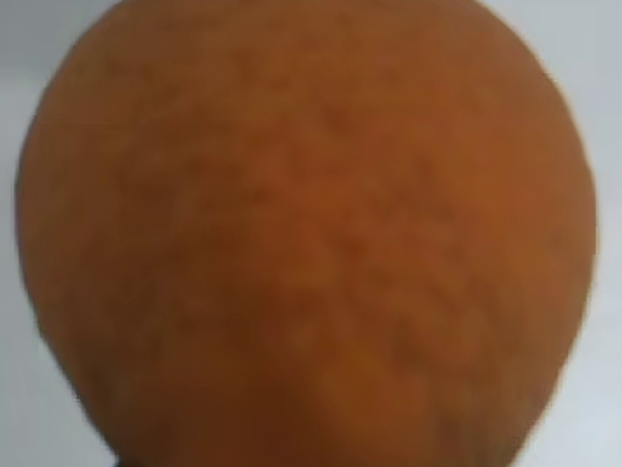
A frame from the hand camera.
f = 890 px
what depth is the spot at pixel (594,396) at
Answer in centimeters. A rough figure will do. 33 centimeters
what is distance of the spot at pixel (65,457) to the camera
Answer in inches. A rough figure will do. 13 inches
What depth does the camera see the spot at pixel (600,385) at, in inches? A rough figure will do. 13 inches
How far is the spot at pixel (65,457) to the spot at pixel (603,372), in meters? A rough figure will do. 0.20 meters
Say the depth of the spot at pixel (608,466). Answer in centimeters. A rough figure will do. 33 centimeters
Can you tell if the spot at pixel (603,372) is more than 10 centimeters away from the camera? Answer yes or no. Yes
